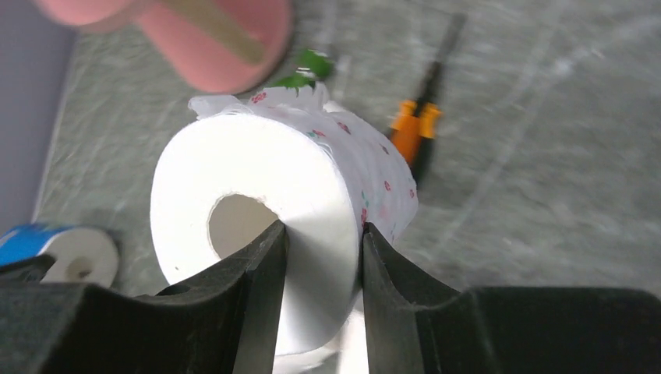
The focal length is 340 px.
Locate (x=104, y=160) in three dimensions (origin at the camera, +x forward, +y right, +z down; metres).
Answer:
(0.538, -0.374, -0.041)

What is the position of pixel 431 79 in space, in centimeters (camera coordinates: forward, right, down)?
(35.9, 10.1, -11.2)

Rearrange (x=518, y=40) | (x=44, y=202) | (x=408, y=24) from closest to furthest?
(x=518, y=40) → (x=408, y=24) → (x=44, y=202)

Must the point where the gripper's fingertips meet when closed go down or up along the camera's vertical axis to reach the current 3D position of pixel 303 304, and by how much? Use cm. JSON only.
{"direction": "down", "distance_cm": 3.1}

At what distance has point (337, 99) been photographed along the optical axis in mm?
412

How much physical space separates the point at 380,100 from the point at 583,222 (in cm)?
23.8

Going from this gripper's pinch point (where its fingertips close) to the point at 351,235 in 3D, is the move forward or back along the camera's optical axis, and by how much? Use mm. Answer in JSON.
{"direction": "back", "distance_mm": 20}

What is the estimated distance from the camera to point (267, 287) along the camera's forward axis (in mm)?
102

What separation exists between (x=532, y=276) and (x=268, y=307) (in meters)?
0.309

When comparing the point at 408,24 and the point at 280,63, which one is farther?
the point at 280,63

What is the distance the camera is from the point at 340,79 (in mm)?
414

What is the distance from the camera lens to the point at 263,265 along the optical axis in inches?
3.80

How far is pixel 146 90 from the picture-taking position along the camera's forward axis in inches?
20.53

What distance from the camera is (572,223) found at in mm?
317

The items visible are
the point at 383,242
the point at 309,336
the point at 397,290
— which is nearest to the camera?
the point at 397,290

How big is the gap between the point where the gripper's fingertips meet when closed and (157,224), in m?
0.082

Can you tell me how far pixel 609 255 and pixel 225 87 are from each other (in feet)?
1.493

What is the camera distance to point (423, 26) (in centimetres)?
38.5

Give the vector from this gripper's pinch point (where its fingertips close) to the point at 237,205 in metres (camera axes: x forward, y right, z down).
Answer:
(0.007, -0.040, -0.009)

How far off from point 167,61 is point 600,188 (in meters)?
0.577

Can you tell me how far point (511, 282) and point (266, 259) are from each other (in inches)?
12.12

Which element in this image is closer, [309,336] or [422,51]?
[309,336]

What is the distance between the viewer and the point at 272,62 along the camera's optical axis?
16.66 inches

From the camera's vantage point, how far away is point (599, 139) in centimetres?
31.7

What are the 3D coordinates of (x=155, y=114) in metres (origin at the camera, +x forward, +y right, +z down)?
(0.511, -0.275, -0.108)

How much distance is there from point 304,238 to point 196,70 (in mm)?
402

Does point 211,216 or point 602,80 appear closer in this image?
point 211,216
